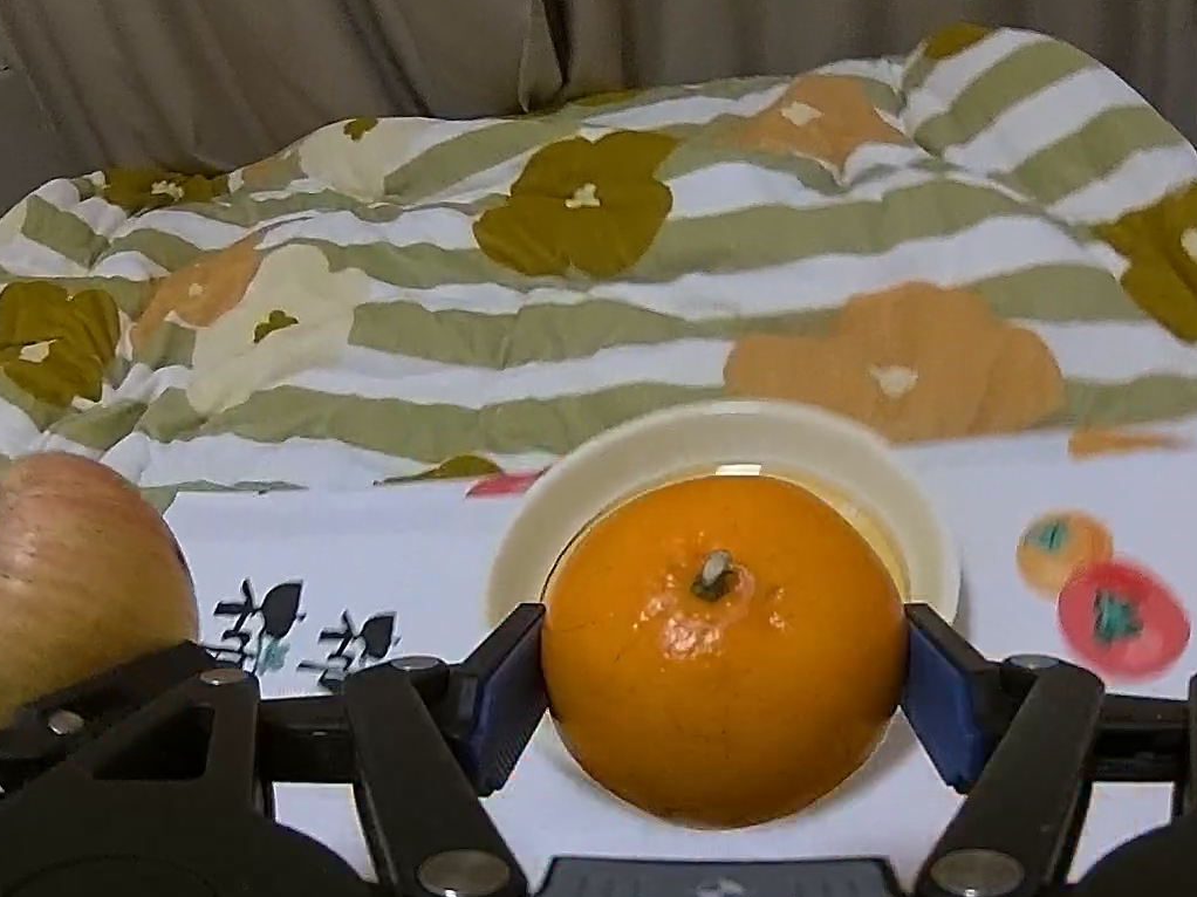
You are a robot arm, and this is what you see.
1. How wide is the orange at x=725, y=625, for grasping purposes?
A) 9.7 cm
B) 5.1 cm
B
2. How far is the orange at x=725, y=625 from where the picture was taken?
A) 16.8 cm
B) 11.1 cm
B
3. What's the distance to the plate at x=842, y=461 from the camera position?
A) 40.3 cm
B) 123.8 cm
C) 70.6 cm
A
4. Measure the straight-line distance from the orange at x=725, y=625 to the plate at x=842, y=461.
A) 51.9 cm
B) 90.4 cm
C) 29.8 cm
C
